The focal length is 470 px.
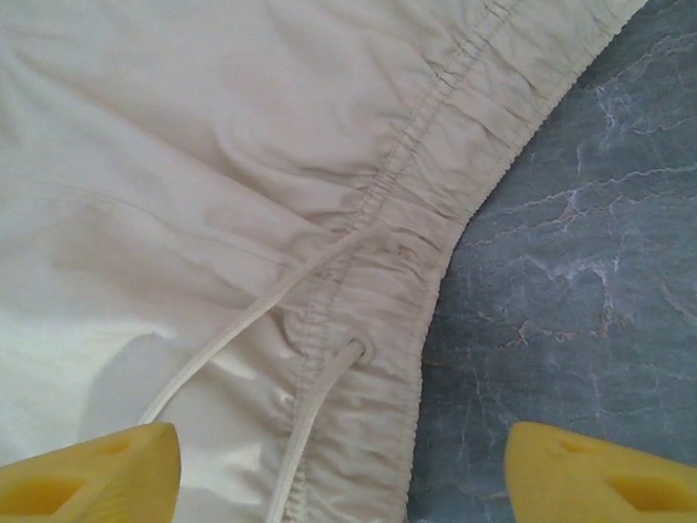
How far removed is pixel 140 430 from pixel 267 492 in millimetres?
123

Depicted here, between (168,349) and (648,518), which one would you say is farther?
(168,349)

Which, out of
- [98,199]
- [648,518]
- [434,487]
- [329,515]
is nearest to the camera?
[648,518]

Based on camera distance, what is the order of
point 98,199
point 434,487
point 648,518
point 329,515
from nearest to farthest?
point 648,518
point 329,515
point 434,487
point 98,199

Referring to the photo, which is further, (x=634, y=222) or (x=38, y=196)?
(x=38, y=196)

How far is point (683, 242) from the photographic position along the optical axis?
183 mm

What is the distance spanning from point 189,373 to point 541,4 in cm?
20.0

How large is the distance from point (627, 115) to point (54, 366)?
27.6 cm

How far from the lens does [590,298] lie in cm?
19.1

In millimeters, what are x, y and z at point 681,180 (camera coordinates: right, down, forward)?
(130, -32, 185)

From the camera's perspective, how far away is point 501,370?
19.8cm

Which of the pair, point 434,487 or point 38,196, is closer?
point 434,487

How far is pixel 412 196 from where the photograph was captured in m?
0.197

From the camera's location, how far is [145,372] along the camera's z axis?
20.7 cm

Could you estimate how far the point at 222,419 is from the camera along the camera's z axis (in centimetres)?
19.3

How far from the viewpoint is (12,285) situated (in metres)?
0.225

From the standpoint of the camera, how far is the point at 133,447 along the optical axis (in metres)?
0.077

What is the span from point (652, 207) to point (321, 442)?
0.160 m

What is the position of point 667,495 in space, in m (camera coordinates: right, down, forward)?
(0.047, 0.035, 0.070)

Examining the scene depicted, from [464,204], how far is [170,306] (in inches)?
5.36

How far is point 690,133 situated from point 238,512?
235 millimetres

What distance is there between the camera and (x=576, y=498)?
0.067m

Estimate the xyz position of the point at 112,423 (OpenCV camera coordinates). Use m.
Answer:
(-0.107, 0.074, 0.211)
